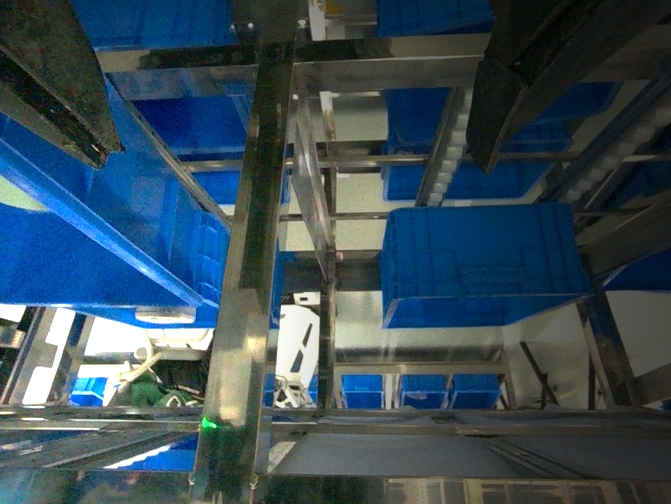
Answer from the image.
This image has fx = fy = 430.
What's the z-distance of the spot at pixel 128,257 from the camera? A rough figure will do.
Somewhere near 46 cm.

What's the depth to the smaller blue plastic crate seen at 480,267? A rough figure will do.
That's 69 cm.

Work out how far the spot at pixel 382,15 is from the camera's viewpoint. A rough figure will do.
The spot at pixel 382,15 sits about 72 cm away.

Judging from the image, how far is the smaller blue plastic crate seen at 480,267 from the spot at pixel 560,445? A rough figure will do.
Roughly 33 cm in a straight line.

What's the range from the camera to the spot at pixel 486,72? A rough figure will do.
Close to 9 cm.

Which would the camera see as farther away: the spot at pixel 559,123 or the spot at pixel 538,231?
The spot at pixel 559,123 is the more distant one.

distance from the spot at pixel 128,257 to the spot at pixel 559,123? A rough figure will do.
Roughly 95 cm in a straight line.

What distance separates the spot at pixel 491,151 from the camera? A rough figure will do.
Somewhere near 9 cm.

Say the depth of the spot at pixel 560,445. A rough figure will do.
Close to 40 cm.

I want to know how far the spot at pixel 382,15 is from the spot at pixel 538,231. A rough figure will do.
That's roughly 45 cm.

